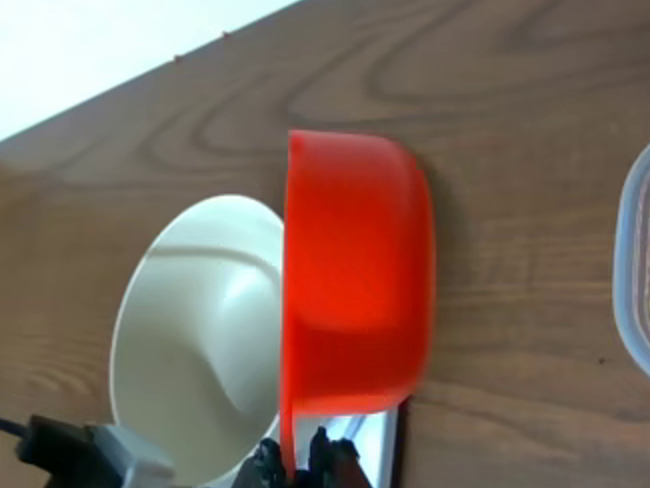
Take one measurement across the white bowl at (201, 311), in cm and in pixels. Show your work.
Physical size ≈ 16.4 cm
Opposite edges: (190, 484), (200, 203)
Size in the image = sqrt((200 - 190)^2 + (484 - 203)^2) = 281 px
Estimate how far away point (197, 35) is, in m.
0.628
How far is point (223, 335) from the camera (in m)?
0.444
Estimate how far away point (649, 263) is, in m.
0.251
